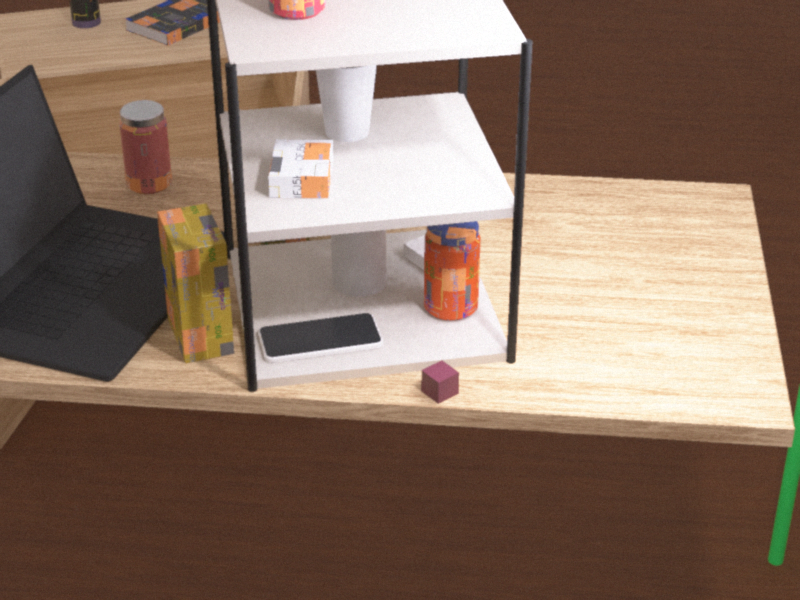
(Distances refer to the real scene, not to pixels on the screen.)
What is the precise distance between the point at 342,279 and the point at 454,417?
26.7cm

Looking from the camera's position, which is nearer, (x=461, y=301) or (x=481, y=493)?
(x=461, y=301)

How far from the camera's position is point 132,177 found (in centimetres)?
220.6

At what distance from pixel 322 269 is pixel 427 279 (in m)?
0.183

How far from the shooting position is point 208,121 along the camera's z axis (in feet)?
10.785

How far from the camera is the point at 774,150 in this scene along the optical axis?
13.745ft

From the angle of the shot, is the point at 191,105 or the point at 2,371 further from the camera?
the point at 191,105

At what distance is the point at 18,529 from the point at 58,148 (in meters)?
1.064

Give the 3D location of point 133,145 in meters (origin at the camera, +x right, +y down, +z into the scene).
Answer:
(-0.380, -0.220, 2.173)

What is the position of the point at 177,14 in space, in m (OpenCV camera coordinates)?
(-0.455, -0.583, 3.112)

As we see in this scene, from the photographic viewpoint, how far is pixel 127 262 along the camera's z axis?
6.714 ft

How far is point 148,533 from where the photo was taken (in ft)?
9.557

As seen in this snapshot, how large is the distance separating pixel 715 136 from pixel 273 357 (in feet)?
8.772

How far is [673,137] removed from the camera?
4253 mm

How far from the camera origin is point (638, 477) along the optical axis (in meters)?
3.048

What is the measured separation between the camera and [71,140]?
10.548ft

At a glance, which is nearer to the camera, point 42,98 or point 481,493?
point 42,98

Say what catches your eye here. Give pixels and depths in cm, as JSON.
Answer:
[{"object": "cup", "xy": [346, 101], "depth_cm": 185.2}, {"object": "mug", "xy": [359, 262], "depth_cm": 194.5}]
